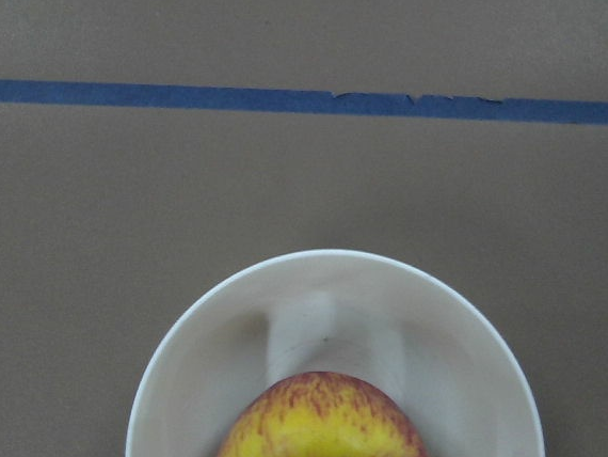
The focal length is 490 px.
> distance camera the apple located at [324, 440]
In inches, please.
5.3 in
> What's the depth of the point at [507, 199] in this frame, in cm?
19.8 cm
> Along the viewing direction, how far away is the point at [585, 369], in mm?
189 mm
